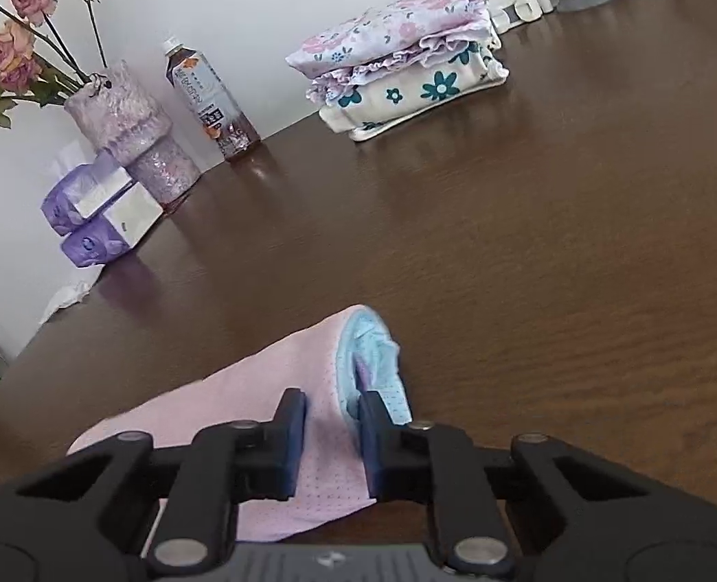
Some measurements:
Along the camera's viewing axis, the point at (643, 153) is 234 millimetres out.
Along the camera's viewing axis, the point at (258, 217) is 478 millimetres out.
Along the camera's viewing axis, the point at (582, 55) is 368 millimetres out.
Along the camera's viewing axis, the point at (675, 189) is 202 millimetres out.
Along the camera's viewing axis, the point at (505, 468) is 87 millimetres out.
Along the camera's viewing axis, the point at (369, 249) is 314 millimetres out.
